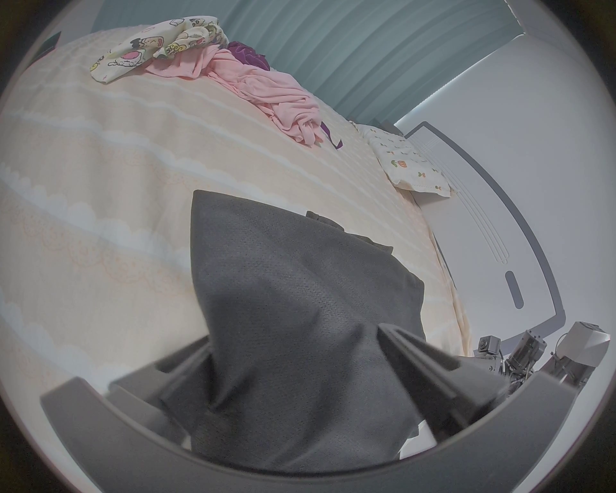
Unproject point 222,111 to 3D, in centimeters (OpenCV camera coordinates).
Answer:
(-11.8, -18.7, 17.5)

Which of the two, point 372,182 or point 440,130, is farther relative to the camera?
point 440,130

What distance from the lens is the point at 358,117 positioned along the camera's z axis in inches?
49.25

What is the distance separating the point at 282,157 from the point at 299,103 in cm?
13.9

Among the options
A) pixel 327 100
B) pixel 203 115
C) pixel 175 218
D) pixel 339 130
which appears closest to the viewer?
pixel 175 218

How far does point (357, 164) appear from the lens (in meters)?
0.447

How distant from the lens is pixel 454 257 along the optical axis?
61.8cm

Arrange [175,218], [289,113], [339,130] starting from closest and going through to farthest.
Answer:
1. [175,218]
2. [289,113]
3. [339,130]

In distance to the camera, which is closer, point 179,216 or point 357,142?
point 179,216

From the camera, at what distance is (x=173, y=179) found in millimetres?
101

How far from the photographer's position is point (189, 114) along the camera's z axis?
0.136 metres

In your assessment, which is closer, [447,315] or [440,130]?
[447,315]

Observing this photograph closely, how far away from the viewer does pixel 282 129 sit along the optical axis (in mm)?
248

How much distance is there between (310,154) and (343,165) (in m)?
0.115

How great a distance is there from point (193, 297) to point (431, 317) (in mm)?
424

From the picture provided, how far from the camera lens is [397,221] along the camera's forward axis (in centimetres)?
42.8

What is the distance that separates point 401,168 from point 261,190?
0.750 m

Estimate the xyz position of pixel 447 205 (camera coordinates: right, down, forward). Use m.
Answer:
(0.729, -0.213, 0.695)

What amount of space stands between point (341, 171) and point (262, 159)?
0.197 m

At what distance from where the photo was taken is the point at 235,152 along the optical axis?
156 mm

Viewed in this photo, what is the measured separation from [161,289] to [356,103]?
1718 millimetres

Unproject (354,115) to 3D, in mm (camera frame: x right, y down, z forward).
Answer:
(424, -1184, 1234)

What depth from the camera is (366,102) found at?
1109mm
